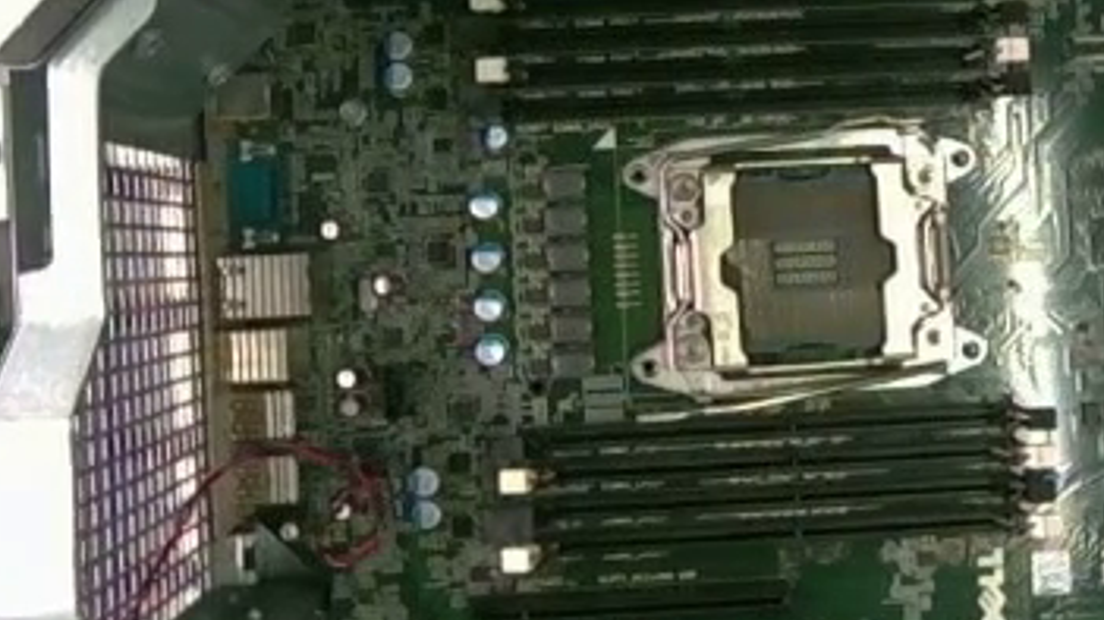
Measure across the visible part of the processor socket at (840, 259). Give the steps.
Physical span ≈ 8.2 cm
Opposite edges: (664, 271), (947, 253)
Span in pixels = √((947 − 664)² + (271 − 253)²) = 284 px
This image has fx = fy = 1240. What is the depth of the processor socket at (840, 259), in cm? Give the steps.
Distance = focal length × physical span ÷ span in pixels = 1240 × 8.2 ÷ 284 = 35.8 cm
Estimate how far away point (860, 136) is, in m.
0.360
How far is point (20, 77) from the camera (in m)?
0.224
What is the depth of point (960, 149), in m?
0.362
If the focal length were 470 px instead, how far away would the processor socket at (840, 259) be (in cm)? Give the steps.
Distance = focal length × physical span ÷ span in pixels = 470 × 8.2 ÷ 284 = 13.6 cm
